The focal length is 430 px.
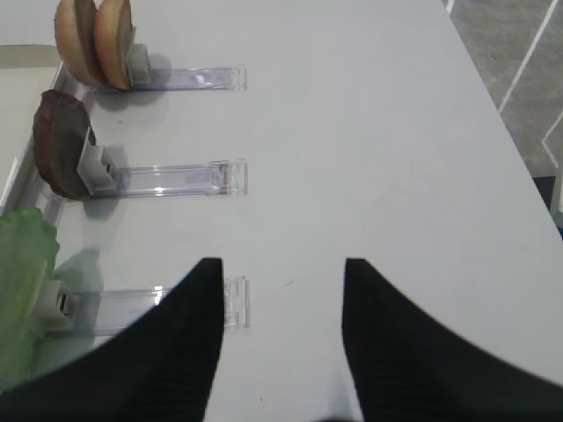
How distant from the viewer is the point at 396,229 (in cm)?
36.5

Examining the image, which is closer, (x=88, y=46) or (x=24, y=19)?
(x=88, y=46)

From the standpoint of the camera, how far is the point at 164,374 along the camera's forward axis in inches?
2.53

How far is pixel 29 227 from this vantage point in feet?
0.874

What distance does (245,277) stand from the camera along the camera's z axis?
330 millimetres

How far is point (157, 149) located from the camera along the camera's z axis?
0.411 meters

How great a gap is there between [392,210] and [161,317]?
317 mm

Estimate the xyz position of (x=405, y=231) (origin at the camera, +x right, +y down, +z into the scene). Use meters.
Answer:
(0.103, 0.029, 0.364)

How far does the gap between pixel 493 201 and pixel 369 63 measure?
0.220 m

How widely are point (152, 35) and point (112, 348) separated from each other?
523 millimetres

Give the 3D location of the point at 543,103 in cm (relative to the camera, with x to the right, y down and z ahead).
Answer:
(100.9, -36.8, 168.6)

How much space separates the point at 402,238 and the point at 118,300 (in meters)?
0.228

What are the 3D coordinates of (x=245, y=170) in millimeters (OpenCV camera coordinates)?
(-35, -25, 398)

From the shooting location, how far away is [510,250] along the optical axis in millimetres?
360

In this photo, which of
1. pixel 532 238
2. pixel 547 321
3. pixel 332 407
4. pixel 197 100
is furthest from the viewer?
pixel 197 100

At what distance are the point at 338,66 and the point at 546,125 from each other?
1447 mm

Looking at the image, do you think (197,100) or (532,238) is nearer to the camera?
(532,238)

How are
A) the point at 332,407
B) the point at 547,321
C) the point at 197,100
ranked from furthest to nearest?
1. the point at 197,100
2. the point at 547,321
3. the point at 332,407

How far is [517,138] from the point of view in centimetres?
157.6

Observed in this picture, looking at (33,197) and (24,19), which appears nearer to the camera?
(33,197)

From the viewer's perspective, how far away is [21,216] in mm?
261

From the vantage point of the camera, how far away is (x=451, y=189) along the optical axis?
397mm

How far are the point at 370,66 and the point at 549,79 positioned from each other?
162.5 centimetres
